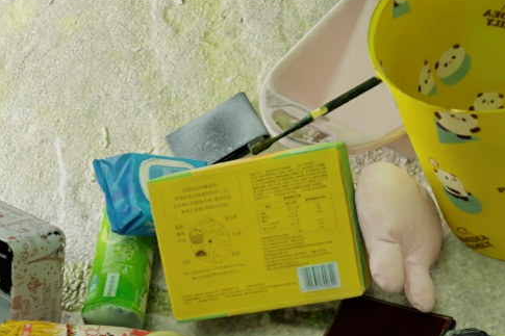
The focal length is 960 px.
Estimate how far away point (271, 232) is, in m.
0.967
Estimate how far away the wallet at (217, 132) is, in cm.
121.0
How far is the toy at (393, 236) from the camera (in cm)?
96.7
